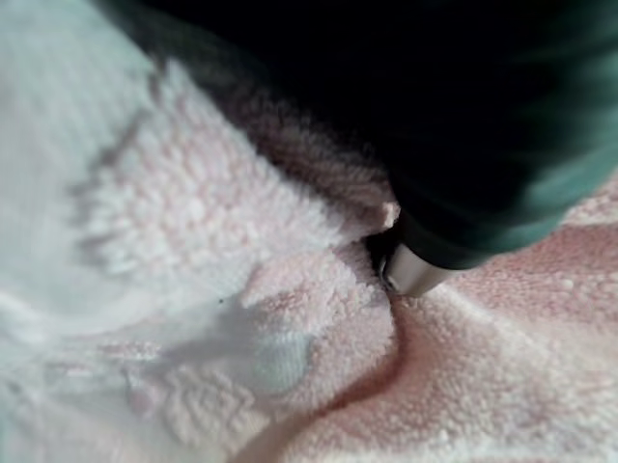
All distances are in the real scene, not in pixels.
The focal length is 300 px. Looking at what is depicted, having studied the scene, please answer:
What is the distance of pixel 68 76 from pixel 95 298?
2.63 inches

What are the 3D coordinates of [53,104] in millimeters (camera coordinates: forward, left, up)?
(67, 59, 32)

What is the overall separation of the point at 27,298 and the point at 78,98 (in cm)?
6.7

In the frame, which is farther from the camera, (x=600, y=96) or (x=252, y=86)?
(x=252, y=86)

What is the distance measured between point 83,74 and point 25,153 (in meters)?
0.024

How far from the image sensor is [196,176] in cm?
8.3

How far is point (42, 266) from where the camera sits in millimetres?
89

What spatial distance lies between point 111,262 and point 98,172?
0.028 m

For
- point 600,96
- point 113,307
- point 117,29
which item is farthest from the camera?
point 113,307

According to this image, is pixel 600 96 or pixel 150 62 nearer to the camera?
pixel 600 96

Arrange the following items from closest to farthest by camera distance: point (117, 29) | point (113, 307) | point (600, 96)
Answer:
point (600, 96)
point (117, 29)
point (113, 307)

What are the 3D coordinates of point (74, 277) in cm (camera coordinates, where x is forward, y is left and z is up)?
(9.4, 7.4, -0.9)

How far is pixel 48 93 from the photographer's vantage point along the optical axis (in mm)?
66

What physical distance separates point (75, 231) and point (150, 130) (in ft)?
0.120

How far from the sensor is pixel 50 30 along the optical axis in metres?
0.060

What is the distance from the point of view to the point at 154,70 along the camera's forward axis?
7.0 centimetres

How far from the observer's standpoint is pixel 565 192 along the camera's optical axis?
63 millimetres

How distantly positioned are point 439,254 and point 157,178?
75 millimetres

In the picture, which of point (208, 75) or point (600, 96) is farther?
point (208, 75)

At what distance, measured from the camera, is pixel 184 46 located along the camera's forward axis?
69mm

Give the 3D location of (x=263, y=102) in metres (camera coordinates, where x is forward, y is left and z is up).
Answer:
(0.079, 0.014, 0.038)

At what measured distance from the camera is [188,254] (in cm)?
9.7

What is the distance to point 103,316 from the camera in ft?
0.345
